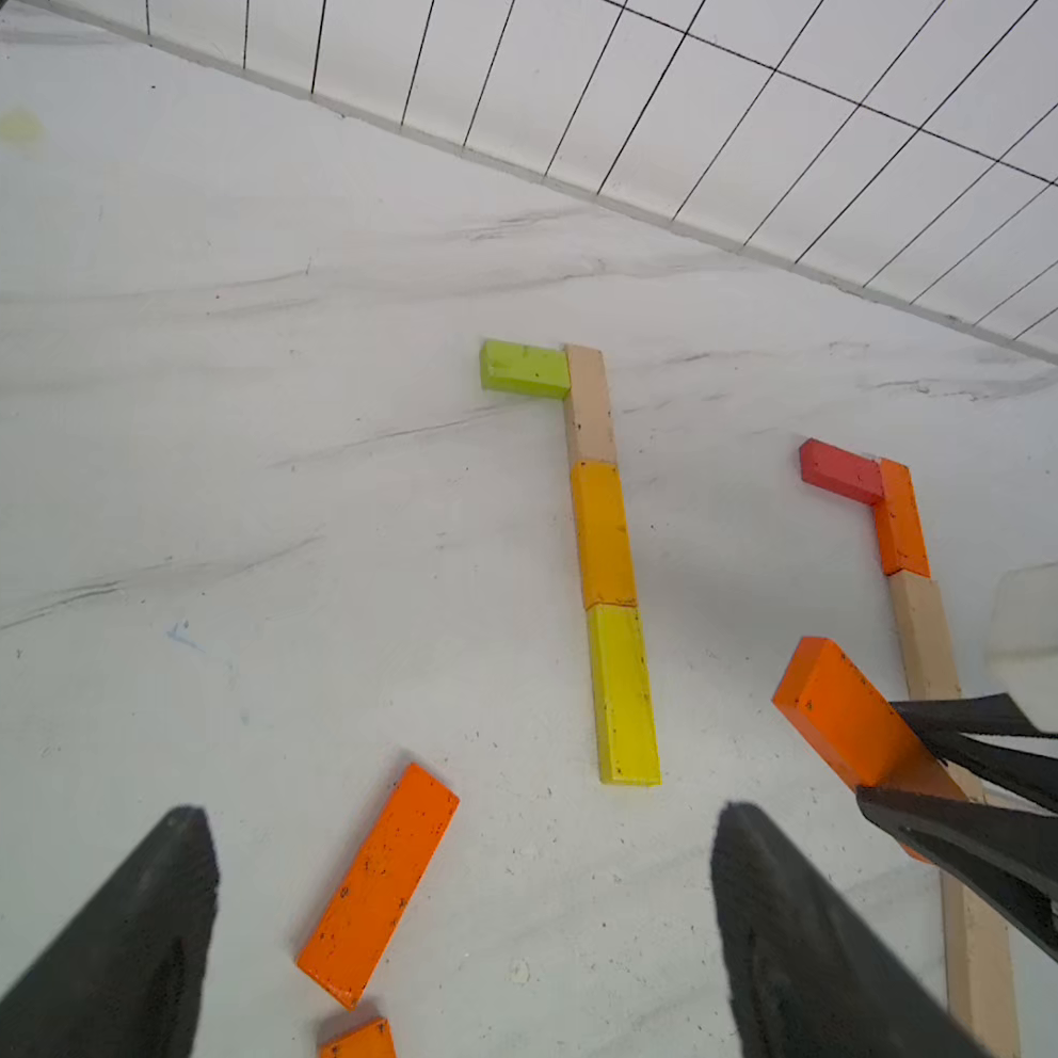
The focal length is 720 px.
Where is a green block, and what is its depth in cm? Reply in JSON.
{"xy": [528, 370], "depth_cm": 48.2}
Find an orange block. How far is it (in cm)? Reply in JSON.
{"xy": [342, 952], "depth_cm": 30.2}
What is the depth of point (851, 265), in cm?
67.7
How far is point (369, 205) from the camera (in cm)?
53.1
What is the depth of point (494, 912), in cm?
33.7
